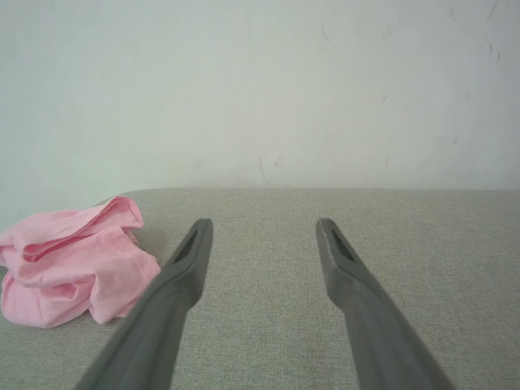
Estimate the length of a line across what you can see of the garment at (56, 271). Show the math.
Actual size ≈ 14.8 cm
Edge pixels: (2, 283), (144, 252)
Size in the image = sqrt((144 - 2)^2 + (283 - 252)^2) = 145 px
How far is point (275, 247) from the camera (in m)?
0.318
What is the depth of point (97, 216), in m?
0.271
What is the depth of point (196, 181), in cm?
63.7
